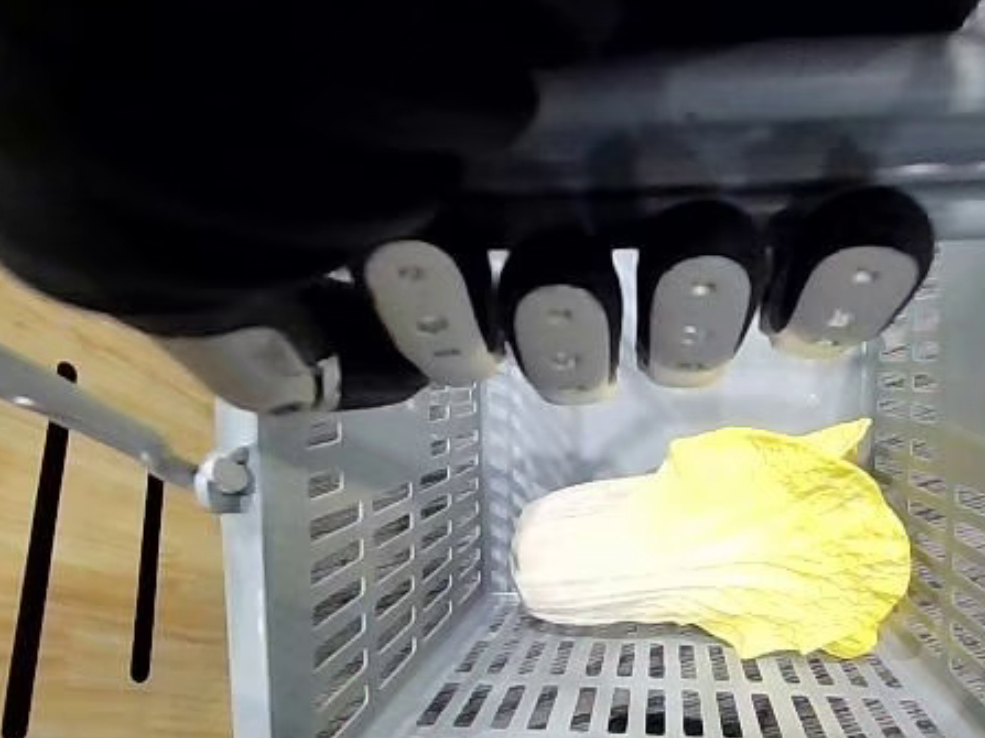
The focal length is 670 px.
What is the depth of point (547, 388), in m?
0.101
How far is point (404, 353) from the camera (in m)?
0.097
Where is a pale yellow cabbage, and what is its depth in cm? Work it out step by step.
Position in the image: (719, 540)
Opposite edges: (703, 431), (717, 638)
Apparent size = sqrt((717 - 703)**2 + (638 - 431)**2) = 207 px
Physical size ~ 10.2 cm
Depth = focal length * physical size / apparent size = 670 * 10.2 / 207 = 33.0 cm
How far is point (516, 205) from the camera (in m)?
0.080
